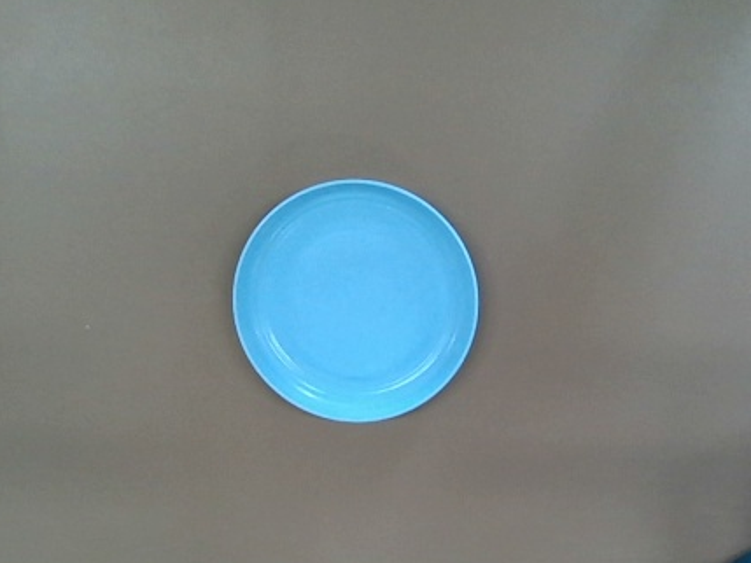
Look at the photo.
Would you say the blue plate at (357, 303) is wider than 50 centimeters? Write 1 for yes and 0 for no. 0
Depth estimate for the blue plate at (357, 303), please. It's 56.8 centimeters away.
